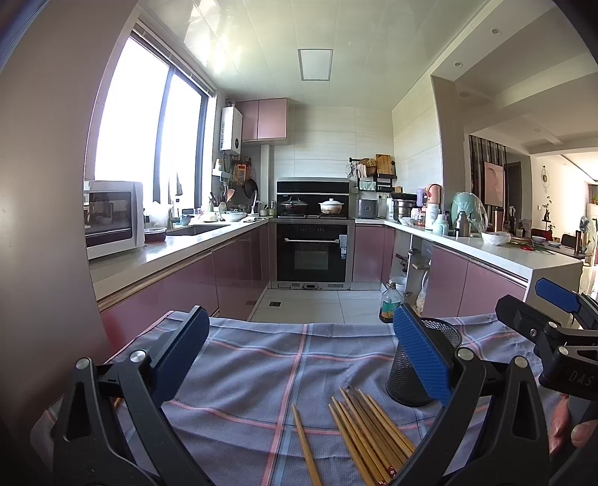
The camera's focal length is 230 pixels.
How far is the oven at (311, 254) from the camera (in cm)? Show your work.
Physical span ~ 85.5 cm
Edges: (275, 254), (353, 254)
Span in pixels = 353 - 275 = 78 px
Distance = focal length * physical span / span in pixels = 230 * 85.5 / 78 = 252.1 cm
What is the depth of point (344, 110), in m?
2.753
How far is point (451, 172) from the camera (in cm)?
160.0
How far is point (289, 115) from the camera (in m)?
2.814
